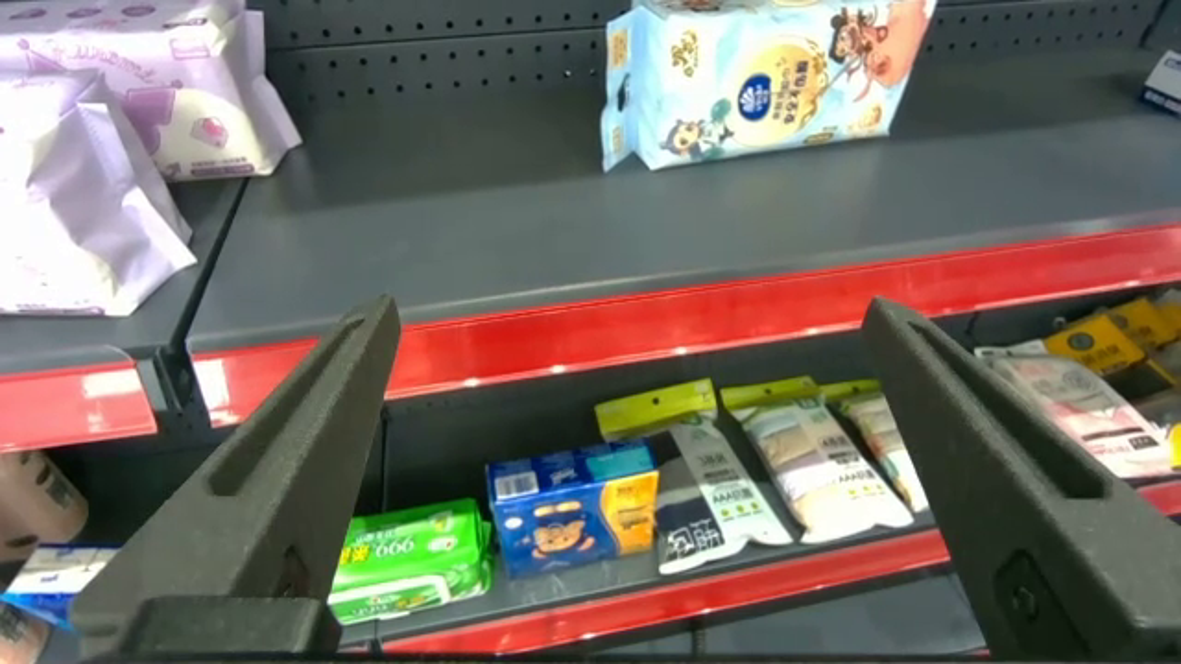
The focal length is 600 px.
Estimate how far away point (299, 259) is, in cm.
37.1
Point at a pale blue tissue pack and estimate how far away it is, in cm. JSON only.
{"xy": [744, 76], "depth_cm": 40.9}
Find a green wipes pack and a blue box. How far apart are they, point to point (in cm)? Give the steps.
Green wipes pack: pixel (416, 556), depth ≈ 56.8 cm
Blue box: pixel (572, 498), depth ≈ 57.1 cm
Offset across the image ≈ 15.8 cm
Depth offset = 57.1 - 56.8 = 0.3 cm
Distance = √(offset across the image² + depth offset²) = √(15.8² + 0.3²) = 15.8 cm
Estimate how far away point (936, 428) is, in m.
0.10
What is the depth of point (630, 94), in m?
0.43
